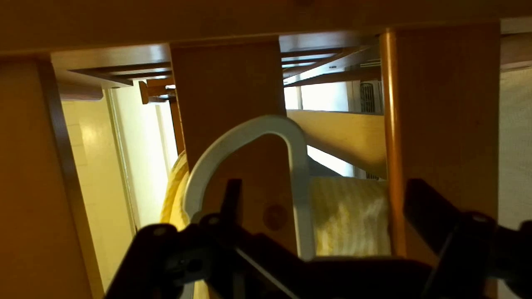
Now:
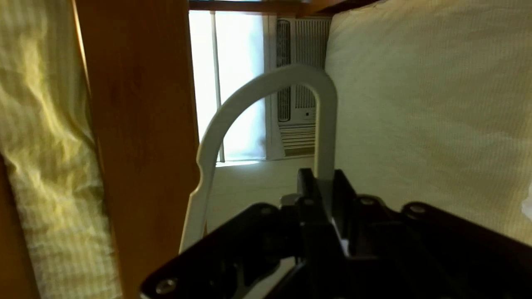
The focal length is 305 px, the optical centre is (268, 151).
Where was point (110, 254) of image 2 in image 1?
out of view
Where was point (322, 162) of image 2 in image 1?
moved
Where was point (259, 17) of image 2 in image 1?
[343, 83]
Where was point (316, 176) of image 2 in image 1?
on the gripper
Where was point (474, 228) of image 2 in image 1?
on the gripper
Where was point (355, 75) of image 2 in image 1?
hidden
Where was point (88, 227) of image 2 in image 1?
out of view
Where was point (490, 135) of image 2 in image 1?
out of view
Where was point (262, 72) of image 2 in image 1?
hidden
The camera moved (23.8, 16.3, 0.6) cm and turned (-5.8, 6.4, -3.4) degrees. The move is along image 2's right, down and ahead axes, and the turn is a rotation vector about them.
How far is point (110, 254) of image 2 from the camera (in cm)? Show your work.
Match in image 1: out of view, so can't triangulate
Depth by eye ≈ 32.3 cm
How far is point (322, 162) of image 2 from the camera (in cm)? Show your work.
Match in image 1: it moved, so can't triangulate
Depth by eye ≈ 15.6 cm
